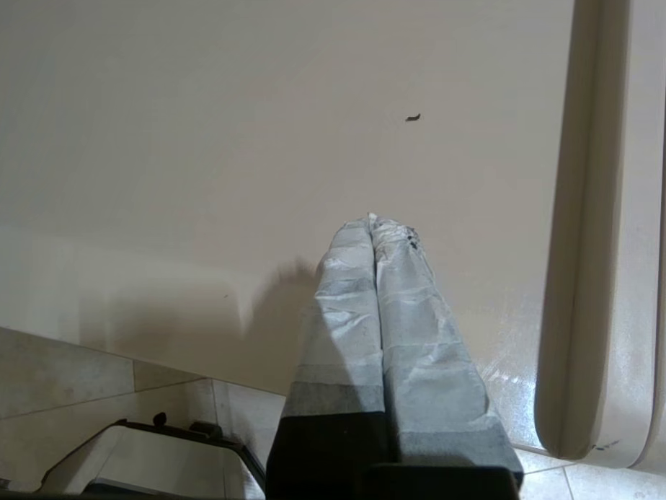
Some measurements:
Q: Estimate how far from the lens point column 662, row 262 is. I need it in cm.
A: About 15.2 cm from the camera.
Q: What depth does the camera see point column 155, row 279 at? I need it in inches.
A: 7.5 in from the camera.
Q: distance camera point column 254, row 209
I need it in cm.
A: It's about 19.6 cm away.
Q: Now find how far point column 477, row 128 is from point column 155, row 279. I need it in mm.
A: About 150 mm, straight-line.
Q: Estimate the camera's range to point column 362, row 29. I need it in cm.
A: About 21.6 cm.
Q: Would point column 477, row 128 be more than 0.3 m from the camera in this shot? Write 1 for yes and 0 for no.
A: 0
